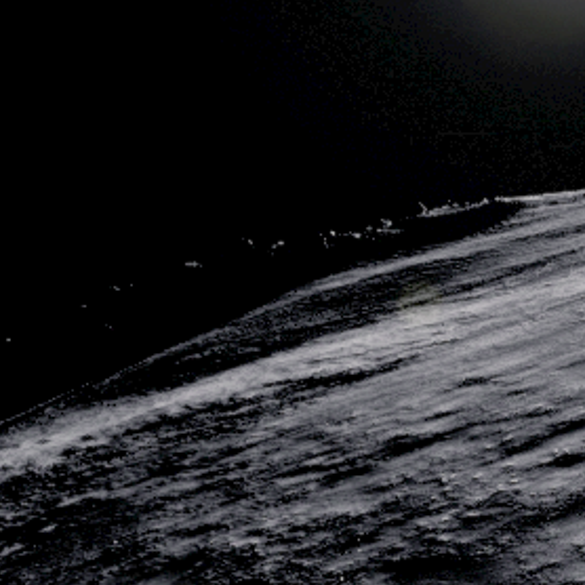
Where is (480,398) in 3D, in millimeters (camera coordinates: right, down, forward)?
(2995, 1685, 10375)

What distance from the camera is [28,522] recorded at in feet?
56.3

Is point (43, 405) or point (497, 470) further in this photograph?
point (43, 405)

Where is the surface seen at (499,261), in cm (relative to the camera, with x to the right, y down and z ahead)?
(1376, -188, 4478)

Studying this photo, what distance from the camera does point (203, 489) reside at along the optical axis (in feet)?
41.5

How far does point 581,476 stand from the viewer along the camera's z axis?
18.9ft

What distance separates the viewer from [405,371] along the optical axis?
1715 cm

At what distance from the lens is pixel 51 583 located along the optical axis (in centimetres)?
1069

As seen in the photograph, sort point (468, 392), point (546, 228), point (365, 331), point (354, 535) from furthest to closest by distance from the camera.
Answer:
1. point (546, 228)
2. point (365, 331)
3. point (468, 392)
4. point (354, 535)

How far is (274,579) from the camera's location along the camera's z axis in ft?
21.9

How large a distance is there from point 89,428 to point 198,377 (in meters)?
8.72

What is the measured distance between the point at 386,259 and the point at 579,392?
6184cm

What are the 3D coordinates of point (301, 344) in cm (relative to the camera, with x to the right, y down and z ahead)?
(59, 309, 3877)

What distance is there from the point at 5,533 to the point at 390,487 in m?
12.9

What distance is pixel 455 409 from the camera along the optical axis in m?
10.4

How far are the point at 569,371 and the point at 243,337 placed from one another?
38.1m

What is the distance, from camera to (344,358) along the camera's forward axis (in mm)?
25763

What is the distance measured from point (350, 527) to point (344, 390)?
10.9 meters

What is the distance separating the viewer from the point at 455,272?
1820 inches

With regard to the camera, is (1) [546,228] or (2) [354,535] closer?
(2) [354,535]

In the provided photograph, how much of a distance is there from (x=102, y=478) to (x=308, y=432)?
26.8 feet

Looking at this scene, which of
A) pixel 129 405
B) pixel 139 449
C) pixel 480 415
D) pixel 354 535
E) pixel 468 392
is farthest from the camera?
pixel 129 405

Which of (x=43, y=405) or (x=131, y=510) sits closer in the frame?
(x=131, y=510)
